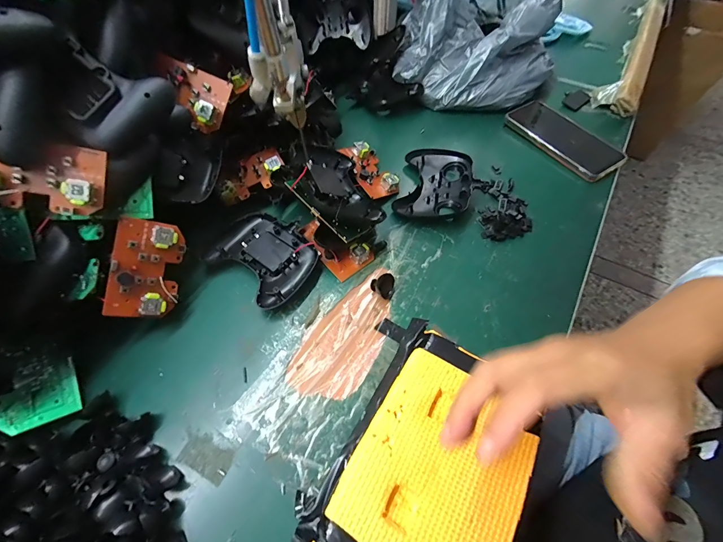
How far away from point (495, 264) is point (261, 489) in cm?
31.4

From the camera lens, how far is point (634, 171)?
1.596 meters

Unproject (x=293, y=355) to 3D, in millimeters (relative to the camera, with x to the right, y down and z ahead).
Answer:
(-66, 81, 315)

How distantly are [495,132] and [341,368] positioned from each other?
438 millimetres

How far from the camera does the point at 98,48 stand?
28.5 centimetres

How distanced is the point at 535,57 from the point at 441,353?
51.9 cm

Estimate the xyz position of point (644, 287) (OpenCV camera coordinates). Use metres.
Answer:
(1.105, 0.065, 1.277)

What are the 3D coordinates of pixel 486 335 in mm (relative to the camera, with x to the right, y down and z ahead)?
(124, 64, 324)

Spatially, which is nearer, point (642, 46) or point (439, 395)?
point (439, 395)

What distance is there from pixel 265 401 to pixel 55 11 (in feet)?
1.163

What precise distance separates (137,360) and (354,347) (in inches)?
8.38

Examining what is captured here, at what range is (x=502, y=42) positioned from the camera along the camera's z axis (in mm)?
482

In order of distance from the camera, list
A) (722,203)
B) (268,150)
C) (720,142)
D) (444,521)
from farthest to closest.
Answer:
(720,142) > (722,203) > (268,150) > (444,521)

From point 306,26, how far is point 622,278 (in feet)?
4.692

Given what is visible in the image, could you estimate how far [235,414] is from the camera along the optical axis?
28.9 cm

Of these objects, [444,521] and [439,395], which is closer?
[444,521]

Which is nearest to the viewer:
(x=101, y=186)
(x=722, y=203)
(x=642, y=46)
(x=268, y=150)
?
(x=101, y=186)

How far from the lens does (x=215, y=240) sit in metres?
0.713

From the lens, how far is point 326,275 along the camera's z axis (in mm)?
365

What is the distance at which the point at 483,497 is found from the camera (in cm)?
24.0

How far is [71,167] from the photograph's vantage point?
0.273m

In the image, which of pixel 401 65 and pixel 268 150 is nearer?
pixel 268 150

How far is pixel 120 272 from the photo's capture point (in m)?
0.298
